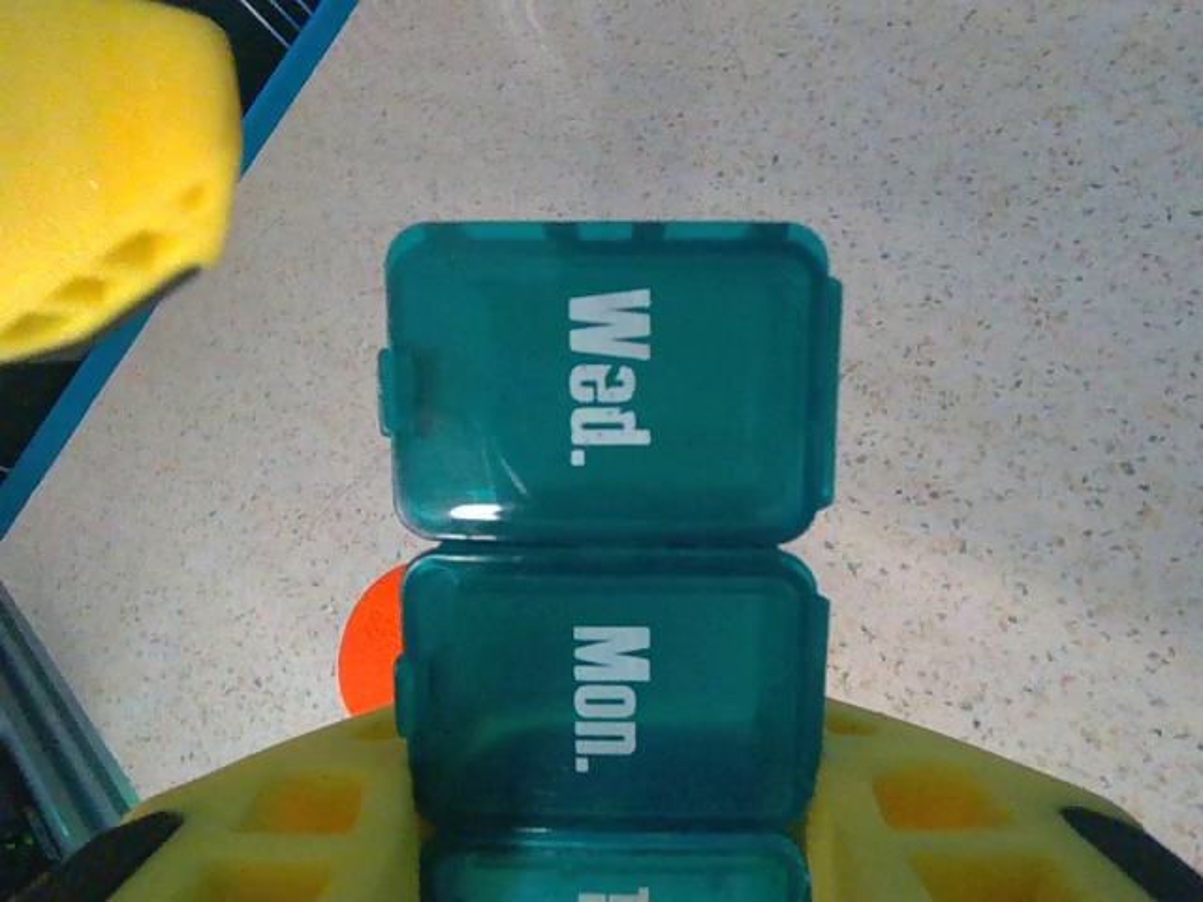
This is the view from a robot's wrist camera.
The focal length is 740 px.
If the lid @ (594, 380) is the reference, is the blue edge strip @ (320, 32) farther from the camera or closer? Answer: Farther.
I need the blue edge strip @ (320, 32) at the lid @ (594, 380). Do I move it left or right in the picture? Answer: Right.
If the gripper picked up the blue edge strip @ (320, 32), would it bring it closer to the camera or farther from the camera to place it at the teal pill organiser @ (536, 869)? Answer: Closer.
